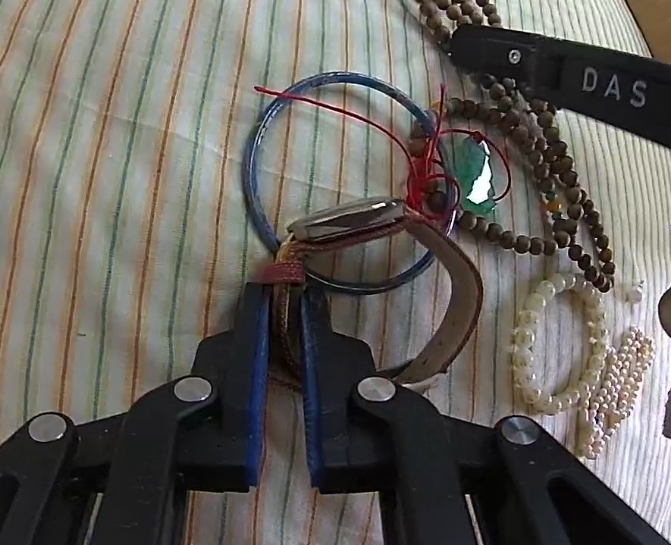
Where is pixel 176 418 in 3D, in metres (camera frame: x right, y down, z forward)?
(-0.025, 0.025, 0.072)

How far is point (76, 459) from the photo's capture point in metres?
0.064

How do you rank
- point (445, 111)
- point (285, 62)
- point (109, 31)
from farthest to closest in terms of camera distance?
point (445, 111), point (285, 62), point (109, 31)

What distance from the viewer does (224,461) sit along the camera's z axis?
2.75 inches

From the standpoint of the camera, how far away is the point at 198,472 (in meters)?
0.069

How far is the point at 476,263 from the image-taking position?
0.161 meters

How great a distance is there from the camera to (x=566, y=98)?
4.18 inches

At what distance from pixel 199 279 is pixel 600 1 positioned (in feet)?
1.016

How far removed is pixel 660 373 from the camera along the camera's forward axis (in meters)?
0.214

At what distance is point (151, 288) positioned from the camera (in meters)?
0.115

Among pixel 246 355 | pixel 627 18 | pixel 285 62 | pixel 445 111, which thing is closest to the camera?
pixel 246 355

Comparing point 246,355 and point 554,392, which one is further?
point 554,392

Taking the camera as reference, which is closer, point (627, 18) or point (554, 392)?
point (554, 392)

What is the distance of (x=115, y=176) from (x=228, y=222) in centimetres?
3.4

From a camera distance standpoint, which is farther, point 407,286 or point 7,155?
point 407,286

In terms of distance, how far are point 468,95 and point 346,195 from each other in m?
0.073

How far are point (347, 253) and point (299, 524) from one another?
8.5cm

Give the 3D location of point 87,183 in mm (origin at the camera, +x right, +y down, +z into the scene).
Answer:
(-65, -22, 109)

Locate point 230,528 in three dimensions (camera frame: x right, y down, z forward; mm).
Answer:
(-27, 76, 119)

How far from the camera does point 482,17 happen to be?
0.561ft

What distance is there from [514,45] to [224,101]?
97 mm

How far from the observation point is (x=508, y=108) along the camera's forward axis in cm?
17.2

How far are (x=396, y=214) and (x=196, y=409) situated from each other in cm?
7.1
